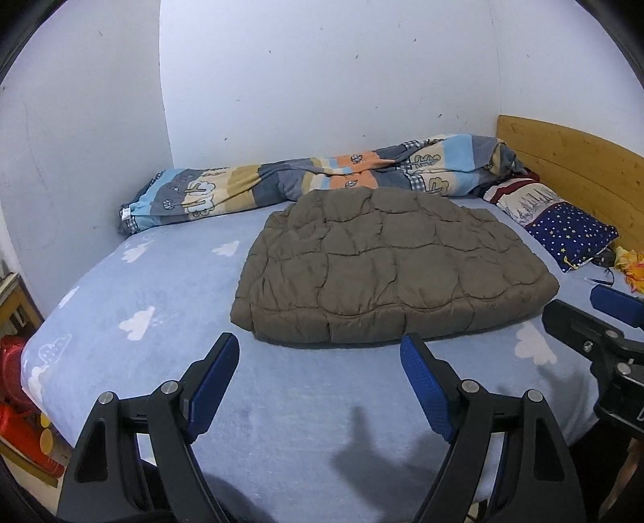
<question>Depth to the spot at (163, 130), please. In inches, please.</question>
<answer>about 39.6 inches</answer>
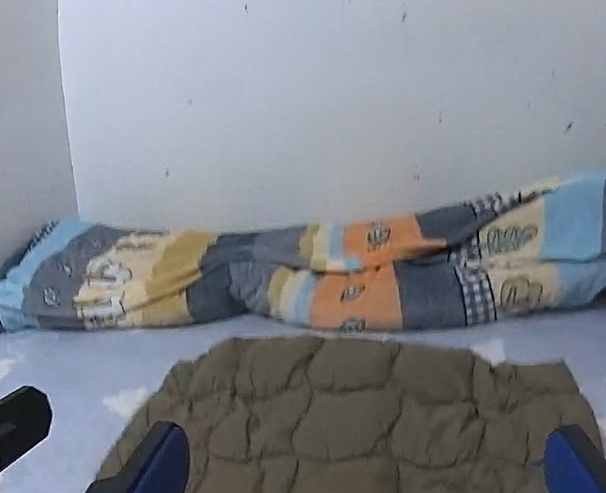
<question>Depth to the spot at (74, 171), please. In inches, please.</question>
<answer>about 60.4 inches</answer>
